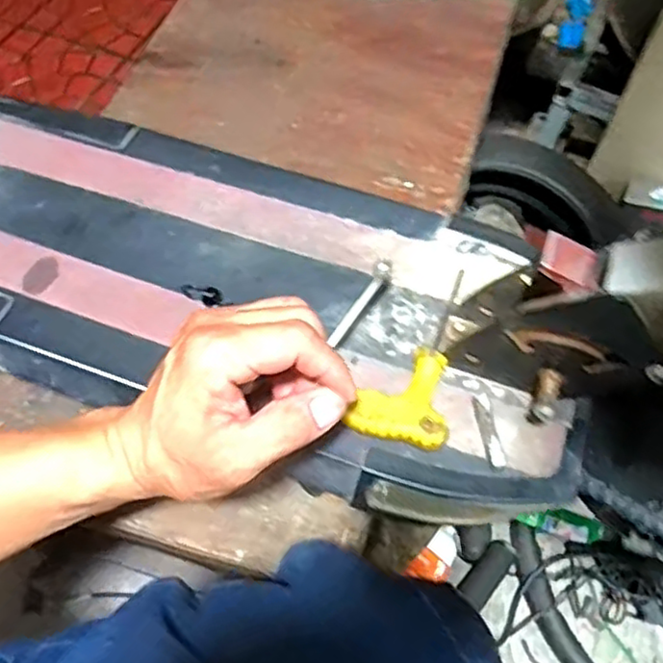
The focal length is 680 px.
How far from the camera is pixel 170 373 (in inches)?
13.33

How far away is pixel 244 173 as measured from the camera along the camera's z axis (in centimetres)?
52.0

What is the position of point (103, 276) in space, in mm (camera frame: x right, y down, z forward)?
(-155, -37, 463)

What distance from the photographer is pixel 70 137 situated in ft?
1.74

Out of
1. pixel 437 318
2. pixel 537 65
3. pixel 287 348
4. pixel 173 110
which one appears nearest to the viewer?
pixel 287 348

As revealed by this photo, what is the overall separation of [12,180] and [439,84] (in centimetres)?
40.2

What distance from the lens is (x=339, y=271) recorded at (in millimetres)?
466

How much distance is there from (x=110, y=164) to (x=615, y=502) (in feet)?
1.38

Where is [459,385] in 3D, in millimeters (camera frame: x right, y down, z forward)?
(81, 34, 428)

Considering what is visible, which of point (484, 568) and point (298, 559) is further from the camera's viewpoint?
point (484, 568)

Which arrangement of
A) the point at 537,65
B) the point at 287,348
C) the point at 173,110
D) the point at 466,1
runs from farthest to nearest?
the point at 537,65 > the point at 466,1 > the point at 173,110 > the point at 287,348

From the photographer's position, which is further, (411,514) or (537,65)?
(537,65)

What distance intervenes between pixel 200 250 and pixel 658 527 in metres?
0.34

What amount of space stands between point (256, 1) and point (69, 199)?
37.0 centimetres

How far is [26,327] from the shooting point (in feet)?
1.45

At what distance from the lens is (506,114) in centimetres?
110.3

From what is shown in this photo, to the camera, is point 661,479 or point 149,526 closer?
point 661,479

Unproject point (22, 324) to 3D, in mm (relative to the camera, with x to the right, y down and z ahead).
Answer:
(-200, -5, 443)

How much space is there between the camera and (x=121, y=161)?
0.52 meters

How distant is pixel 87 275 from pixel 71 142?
0.13 meters

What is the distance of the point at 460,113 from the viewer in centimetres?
65.3

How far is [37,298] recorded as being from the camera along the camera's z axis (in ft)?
1.47

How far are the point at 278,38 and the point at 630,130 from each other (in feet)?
1.57
